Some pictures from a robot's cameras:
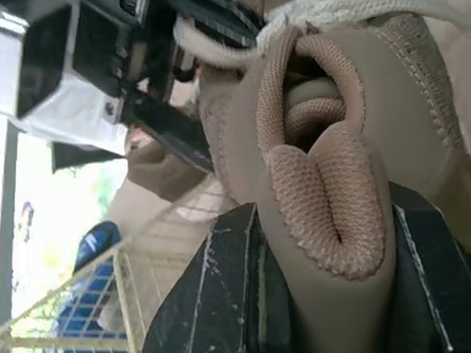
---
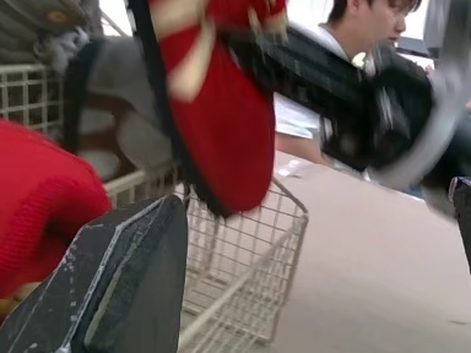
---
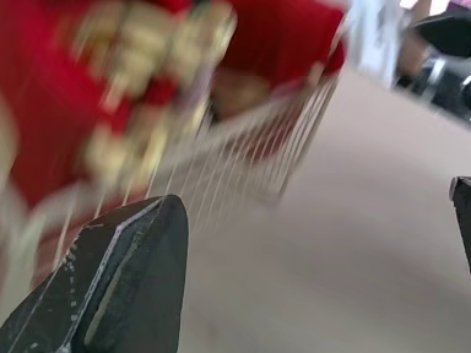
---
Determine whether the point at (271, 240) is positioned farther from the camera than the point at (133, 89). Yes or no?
Yes

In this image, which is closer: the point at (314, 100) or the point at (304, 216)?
point at (314, 100)

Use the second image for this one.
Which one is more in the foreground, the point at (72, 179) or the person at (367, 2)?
point at (72, 179)

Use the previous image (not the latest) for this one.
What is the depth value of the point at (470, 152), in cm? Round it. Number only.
28

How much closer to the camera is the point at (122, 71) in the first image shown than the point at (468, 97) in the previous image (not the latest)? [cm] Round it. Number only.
5

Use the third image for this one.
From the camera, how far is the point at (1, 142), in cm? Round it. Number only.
13

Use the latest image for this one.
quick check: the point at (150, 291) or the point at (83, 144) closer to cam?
point at (150, 291)

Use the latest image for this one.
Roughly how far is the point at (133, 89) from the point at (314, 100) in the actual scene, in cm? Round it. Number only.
18

